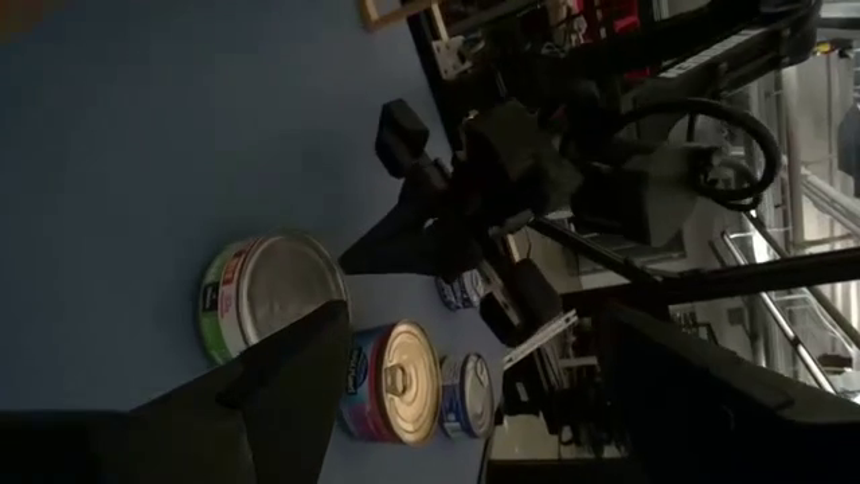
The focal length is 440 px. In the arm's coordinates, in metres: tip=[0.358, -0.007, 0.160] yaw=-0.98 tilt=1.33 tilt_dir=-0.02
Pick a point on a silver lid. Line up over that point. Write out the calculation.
Silver lid: at (290, 281)
Going straight down, the gripper lands at: (71, 387)
Error right in the picture: about 0.065 m
Error up in the picture: about 0.070 m
Picture right, in the arm's axes = (cos(yaw), sin(yaw)) = (cos(-0.98), sin(-0.98)) = (0.557, -0.830)
Picture up, in the arm's axes = (-sin(yaw), cos(yaw)) = (0.830, 0.557)
Move = error right * picture right + error up * picture up = 0.065 * (0.557, -0.830) + 0.070 * (0.830, 0.557) = (0.094, -0.015) m
Target = tip + move = (0.358, -0.007) + (0.094, -0.015) = (0.452, -0.022) m
Distance to move = sqrt(0.094^2 + (-0.015)^2) = 0.095 m
Lined up already (within 0.02 m)? 0.095 >= 0.02, so no
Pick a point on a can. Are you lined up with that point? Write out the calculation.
Can: at (393, 395)
Going straight down, the gripper lands at: (71, 387)
Error right in the picture: about 0.154 m
Error up in the picture: about 0.027 m
Picture right, in the arm's axes = (cos(yaw), sin(yaw)) = (cos(-0.98), sin(-0.98)) = (0.557, -0.830)
Picture up, in the arm's axes = (-sin(yaw), cos(yaw)) = (0.830, 0.557)
Move = error right * picture right + error up * picture up = 0.154 * (0.557, -0.830) + 0.027 * (0.830, 0.557) = (0.108, -0.113) m
Target = tip + move = (0.358, -0.007) + (0.108, -0.113) = (0.466, -0.120) m
Distance to move = sqrt(0.108^2 + (-0.113)^2) = 0.156 m
Lined up (within 0.02 m)? 0.156 >= 0.02, so no
